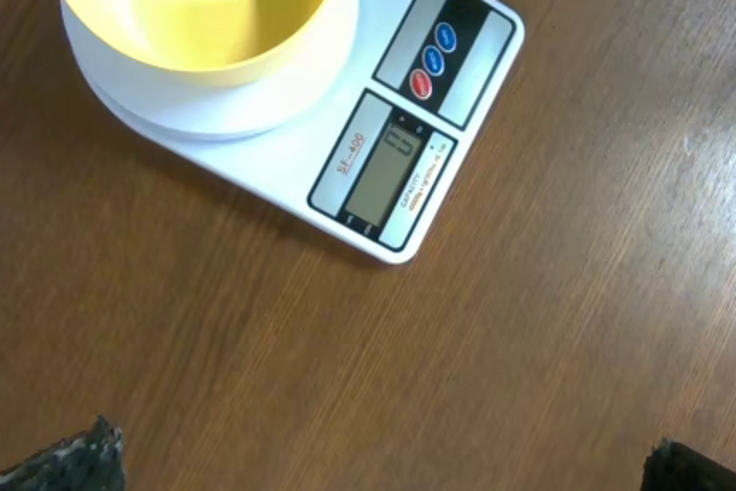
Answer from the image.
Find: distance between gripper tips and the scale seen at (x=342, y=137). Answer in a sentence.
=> Distance from the claw tips to the scale seen at (x=342, y=137) is estimated at 21.6 centimeters.
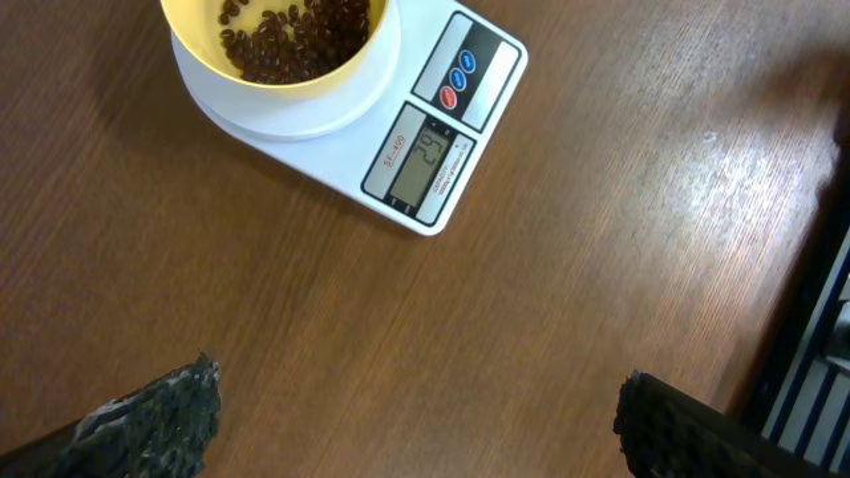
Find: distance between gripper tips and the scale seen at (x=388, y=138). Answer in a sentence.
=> Distance from the claw tips to the scale seen at (x=388, y=138) is estimated at 21.7 centimeters.
